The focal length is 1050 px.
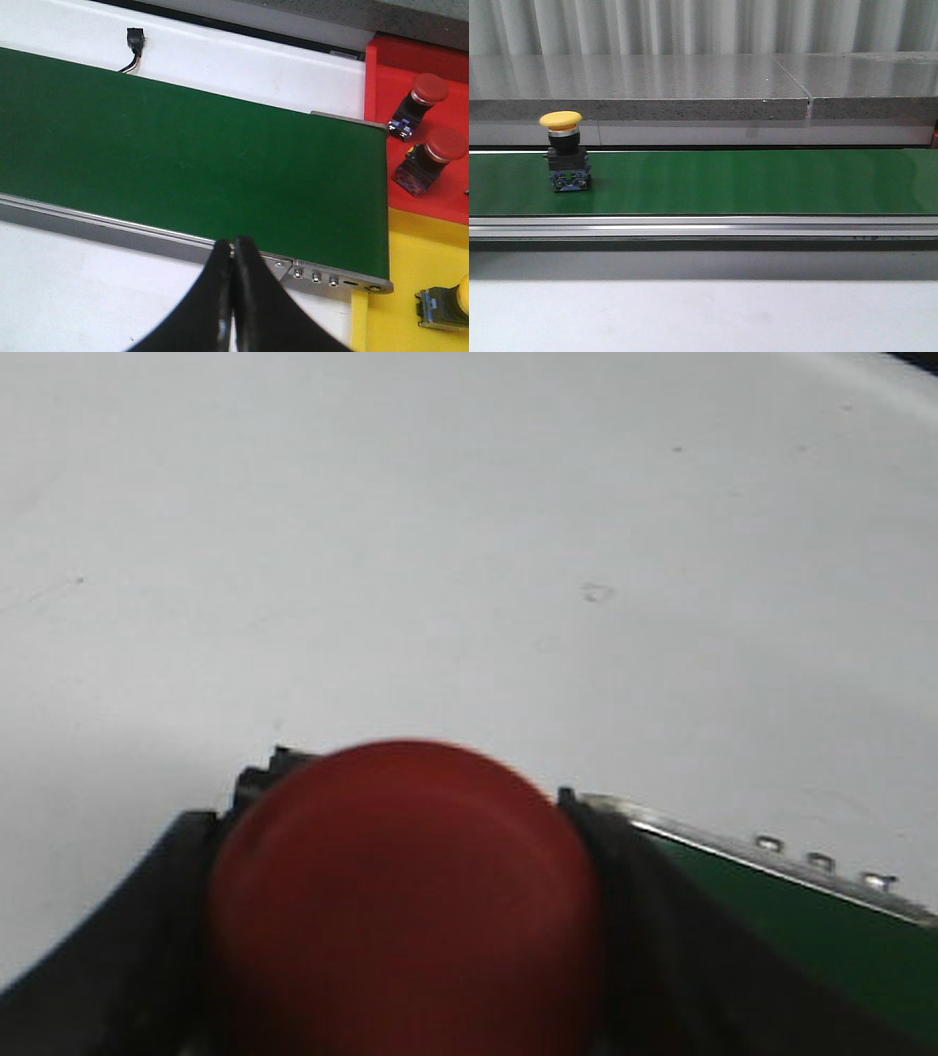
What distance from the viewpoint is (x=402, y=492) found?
31.4 centimetres

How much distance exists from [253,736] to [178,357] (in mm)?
115

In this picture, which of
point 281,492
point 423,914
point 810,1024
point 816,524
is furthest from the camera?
point 816,524

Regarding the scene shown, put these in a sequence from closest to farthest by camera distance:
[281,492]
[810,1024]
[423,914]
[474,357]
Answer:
[810,1024], [423,914], [281,492], [474,357]

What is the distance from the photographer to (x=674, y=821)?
1.041ft

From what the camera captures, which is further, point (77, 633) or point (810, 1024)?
point (77, 633)

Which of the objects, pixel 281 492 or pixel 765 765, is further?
pixel 765 765

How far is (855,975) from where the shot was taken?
0.252 metres

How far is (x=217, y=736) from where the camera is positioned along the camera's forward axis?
0.946 feet

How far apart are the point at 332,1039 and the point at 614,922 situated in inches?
1.14

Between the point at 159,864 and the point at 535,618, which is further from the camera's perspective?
the point at 535,618

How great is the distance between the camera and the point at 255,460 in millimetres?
303

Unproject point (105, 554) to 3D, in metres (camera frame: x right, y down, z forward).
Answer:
(-0.102, -0.042, 0.288)

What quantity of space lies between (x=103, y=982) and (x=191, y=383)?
0.839 feet

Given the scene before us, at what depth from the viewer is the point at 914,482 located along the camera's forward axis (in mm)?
361

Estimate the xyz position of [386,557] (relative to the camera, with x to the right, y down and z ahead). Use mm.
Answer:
(-25, -43, 309)

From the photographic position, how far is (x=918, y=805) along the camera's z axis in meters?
0.343

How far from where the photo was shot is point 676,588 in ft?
1.091

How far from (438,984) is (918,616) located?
11.82 inches

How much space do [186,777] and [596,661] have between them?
0.415 feet

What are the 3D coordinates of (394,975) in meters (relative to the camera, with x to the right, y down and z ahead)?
(-0.007, 0.025, 0.098)

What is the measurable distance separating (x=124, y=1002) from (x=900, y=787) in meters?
0.309

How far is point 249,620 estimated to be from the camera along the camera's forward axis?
0.971ft
